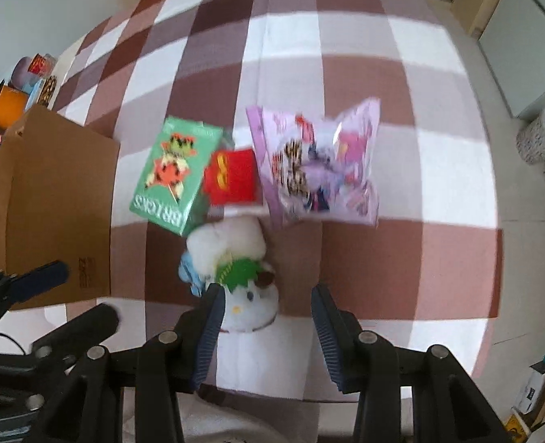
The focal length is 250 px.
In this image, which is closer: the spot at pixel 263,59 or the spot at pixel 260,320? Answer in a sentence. The spot at pixel 260,320 is closer to the camera.
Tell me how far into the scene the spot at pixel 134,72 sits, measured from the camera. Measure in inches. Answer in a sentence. The camera is 12.9 inches from the spot at pixel 134,72.
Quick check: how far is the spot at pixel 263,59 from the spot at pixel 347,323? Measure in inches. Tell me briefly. Around 12.4 inches.
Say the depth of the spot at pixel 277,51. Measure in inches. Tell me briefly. 10.7 inches from the camera.
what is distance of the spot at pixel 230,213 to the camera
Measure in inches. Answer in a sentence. I'd estimate 10.4 inches.
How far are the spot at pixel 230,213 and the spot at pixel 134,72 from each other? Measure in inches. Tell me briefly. Best guess: 12.6 inches.
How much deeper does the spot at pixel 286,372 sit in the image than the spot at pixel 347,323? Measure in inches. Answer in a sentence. It's 6.0 inches deeper.
